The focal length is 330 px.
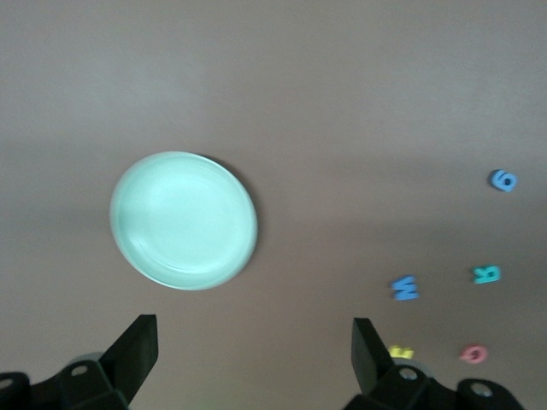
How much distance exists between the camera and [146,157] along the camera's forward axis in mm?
439

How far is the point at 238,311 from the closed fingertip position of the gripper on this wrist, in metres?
0.375

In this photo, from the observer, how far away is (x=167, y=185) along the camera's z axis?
469 millimetres

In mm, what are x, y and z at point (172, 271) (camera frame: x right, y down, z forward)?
(-156, 94, 495)

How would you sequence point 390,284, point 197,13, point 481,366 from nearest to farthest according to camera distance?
point 197,13, point 390,284, point 481,366

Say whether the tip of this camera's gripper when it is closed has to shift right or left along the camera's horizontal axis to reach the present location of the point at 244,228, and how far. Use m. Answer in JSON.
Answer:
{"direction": "left", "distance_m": 0.035}

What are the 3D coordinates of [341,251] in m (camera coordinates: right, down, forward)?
(0.098, 0.064, 0.496)

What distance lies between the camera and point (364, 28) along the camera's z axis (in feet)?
1.380

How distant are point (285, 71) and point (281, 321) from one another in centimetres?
37.2

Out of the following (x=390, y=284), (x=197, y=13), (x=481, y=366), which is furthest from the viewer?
(x=481, y=366)

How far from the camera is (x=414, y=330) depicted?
1.737 feet

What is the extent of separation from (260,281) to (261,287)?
1.0 centimetres

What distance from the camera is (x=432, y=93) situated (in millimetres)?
440

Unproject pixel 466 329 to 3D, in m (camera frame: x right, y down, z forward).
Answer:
(0.306, 0.194, 0.528)

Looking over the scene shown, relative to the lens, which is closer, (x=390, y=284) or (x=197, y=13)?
(x=197, y=13)

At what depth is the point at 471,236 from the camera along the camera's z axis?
490 mm

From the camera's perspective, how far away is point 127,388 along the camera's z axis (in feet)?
0.405

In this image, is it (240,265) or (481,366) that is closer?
(240,265)

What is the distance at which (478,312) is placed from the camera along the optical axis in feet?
1.709

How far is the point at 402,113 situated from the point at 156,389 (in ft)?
1.932

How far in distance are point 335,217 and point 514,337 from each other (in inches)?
14.28

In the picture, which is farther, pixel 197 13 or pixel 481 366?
pixel 481 366

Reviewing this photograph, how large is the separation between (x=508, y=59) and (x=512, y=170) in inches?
5.86

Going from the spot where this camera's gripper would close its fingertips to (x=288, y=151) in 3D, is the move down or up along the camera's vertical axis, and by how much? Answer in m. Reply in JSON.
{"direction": "up", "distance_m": 0.141}

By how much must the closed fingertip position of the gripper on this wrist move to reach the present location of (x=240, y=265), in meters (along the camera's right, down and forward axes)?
(-0.041, 0.019, 0.311)

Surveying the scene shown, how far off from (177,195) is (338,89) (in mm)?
266

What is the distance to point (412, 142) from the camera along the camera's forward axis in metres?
0.456
